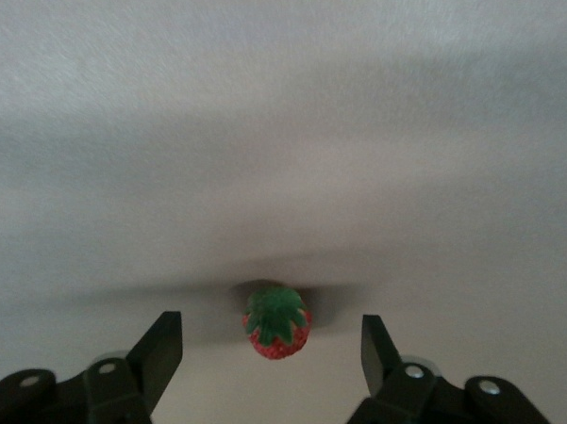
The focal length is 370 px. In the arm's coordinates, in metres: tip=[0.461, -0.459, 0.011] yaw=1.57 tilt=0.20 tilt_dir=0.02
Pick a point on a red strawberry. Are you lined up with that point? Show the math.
Red strawberry: at (277, 319)
Where the gripper would land: (271, 339)
Error right in the picture ≈ 0.004 m
Error up in the picture ≈ 0.014 m
Picture right, in the arm's axes = (cos(yaw), sin(yaw)) = (cos(1.57), sin(1.57)) = (0.001, 1.000)
Picture up, in the arm's axes = (-sin(yaw), cos(yaw)) = (-1.000, 0.001)
Move = error right · picture right + error up · picture up = 0.004 · (0.001, 1.000) + 0.014 · (-1.000, 0.001) = (-0.014, 0.004) m
New position = tip + move = (0.461, -0.459) + (-0.014, 0.004) = (0.447, -0.455) m
Distance to move = √((-0.014)² + 0.004²) = 0.015 m
Lined up (within 0.02 m)? 0.015 < 0.02, so yes
